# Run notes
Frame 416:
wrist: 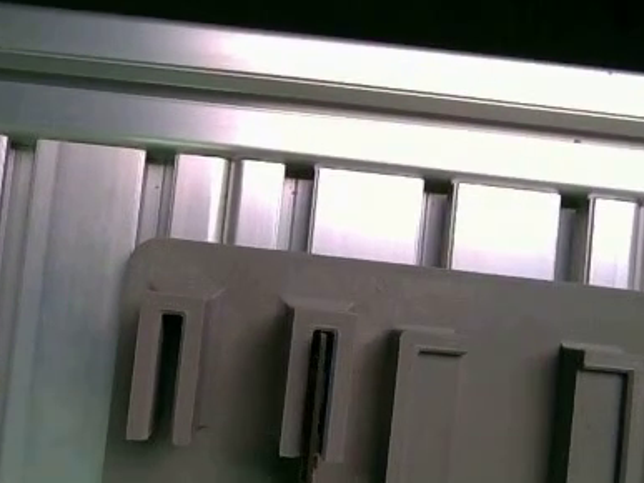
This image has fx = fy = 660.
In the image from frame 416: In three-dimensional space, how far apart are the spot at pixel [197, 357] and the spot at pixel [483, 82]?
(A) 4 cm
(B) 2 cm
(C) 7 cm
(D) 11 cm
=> D
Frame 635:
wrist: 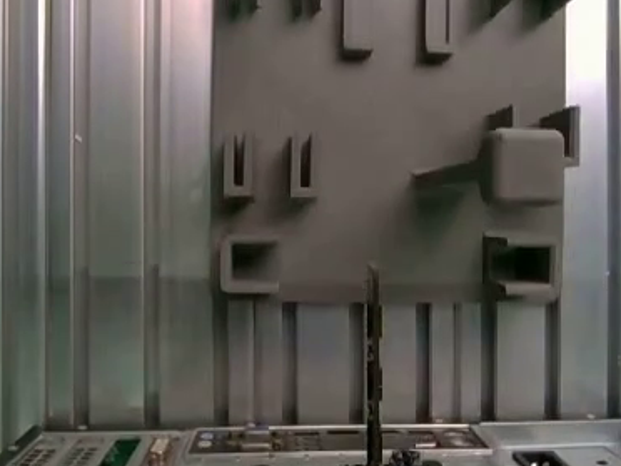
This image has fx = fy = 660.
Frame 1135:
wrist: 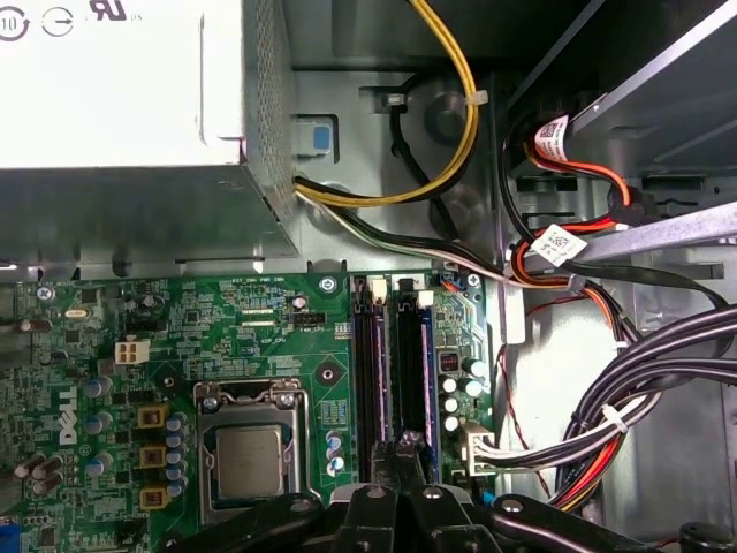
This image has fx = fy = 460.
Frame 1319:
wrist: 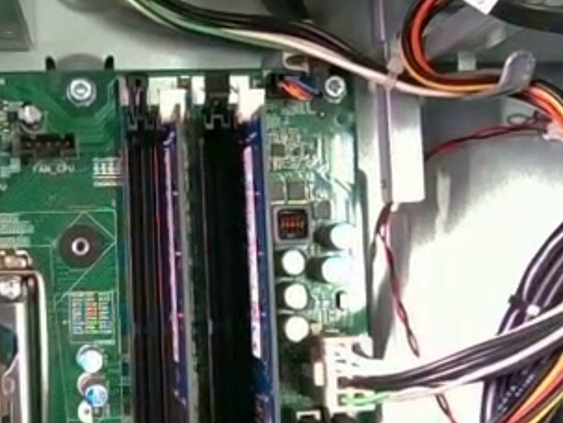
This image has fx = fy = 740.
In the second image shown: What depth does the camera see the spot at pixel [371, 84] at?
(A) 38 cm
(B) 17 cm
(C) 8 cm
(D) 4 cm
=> A
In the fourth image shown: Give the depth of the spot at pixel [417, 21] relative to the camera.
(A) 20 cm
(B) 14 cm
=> A
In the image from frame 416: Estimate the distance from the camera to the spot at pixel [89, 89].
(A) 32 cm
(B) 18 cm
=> B
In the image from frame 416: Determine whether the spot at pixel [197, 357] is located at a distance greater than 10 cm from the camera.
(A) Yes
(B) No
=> A
